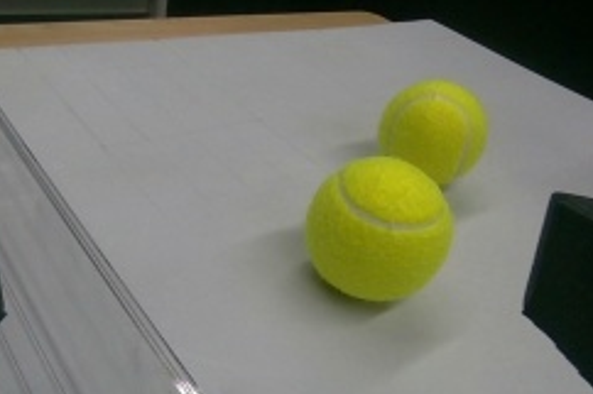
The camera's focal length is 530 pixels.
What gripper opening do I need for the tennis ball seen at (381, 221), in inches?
2.4 inches

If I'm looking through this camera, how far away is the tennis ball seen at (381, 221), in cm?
22.1 centimetres

